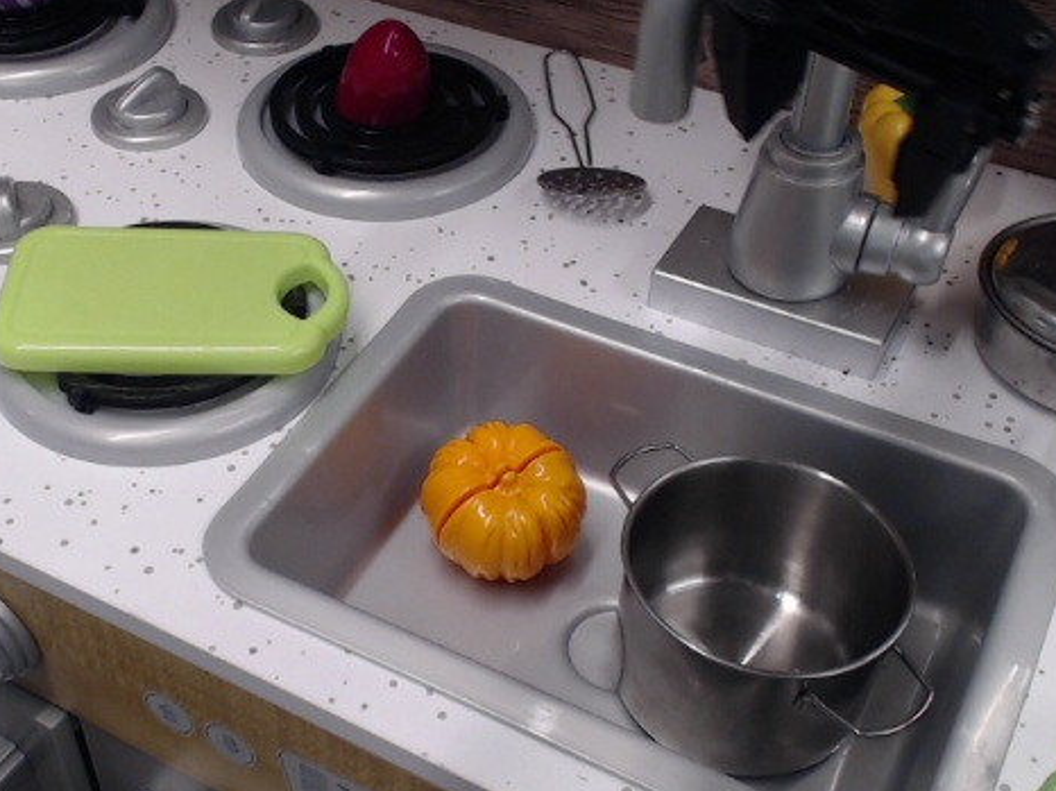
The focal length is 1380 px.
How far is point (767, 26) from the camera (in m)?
0.380
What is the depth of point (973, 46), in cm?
33.1
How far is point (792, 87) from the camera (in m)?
0.415
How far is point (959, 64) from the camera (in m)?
0.343
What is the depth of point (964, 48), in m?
0.332
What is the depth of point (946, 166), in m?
0.358
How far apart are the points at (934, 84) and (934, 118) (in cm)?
1.0
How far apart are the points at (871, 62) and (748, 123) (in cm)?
4.9
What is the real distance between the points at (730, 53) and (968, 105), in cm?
7.1
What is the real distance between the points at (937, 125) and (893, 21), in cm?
2.9
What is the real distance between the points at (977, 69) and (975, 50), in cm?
1.2
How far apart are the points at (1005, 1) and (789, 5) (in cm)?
5.7
